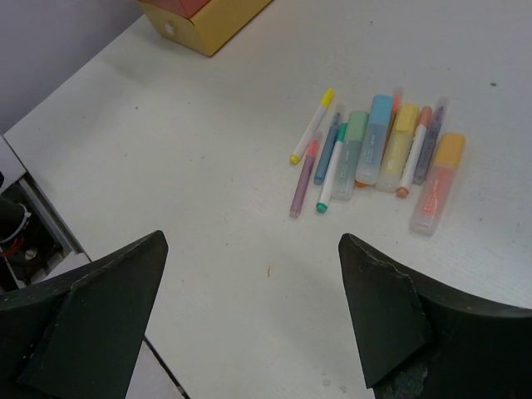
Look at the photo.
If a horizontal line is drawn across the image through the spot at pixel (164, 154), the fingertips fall below it.
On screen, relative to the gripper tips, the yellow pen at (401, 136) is higher.
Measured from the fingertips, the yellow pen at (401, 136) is 29 centimetres away.
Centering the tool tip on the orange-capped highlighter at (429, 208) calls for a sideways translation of 17 centimetres to the right.
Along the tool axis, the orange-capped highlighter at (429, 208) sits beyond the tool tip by 12 centimetres.
